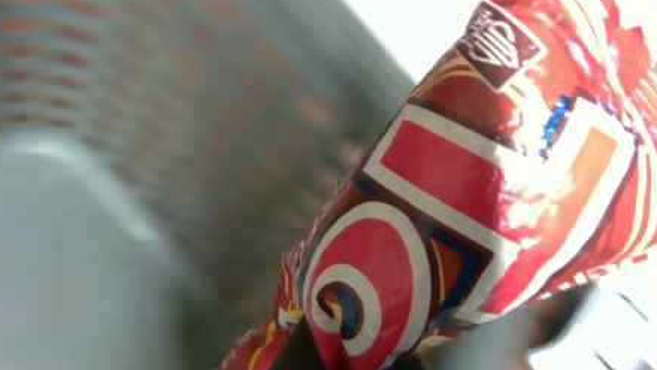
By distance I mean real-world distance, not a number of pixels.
Euclidean the spot at (164, 151)–the spot at (60, 305)	12.4 cm
spatial distance the spot at (175, 161) to the spot at (23, 279)	12.5 cm
the spot at (164, 151) depth estimate	34.0 cm
sensor-to-spot at (209, 151) distance	32.6 cm
